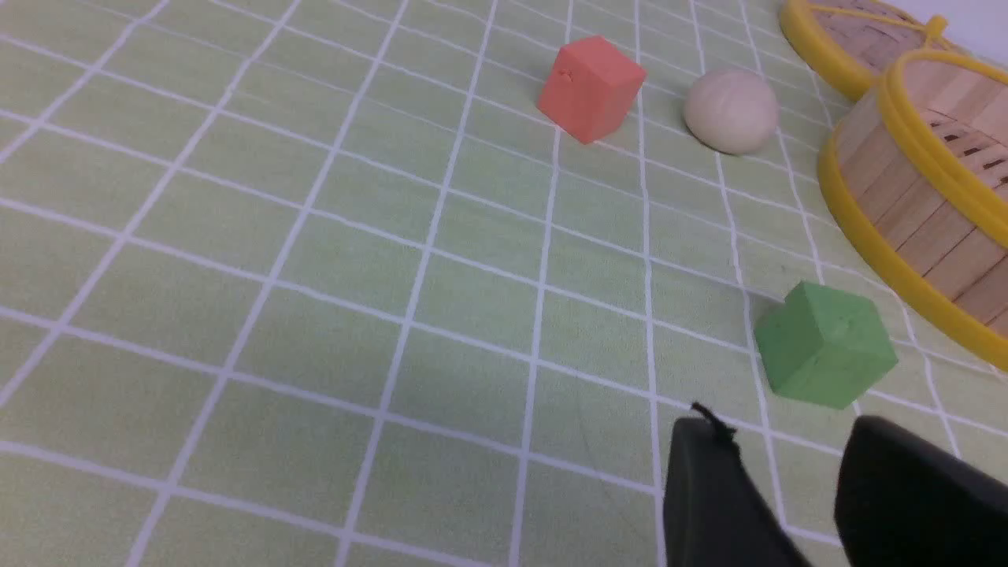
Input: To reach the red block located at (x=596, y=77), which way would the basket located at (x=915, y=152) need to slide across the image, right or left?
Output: left
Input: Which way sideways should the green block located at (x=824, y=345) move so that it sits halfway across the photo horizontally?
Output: left
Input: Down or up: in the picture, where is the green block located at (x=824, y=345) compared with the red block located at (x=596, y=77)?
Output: down
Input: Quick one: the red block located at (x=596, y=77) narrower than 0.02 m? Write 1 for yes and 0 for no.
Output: 0
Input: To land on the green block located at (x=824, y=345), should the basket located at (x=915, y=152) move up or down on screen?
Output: down
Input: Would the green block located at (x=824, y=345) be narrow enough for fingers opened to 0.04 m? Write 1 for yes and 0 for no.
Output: 0
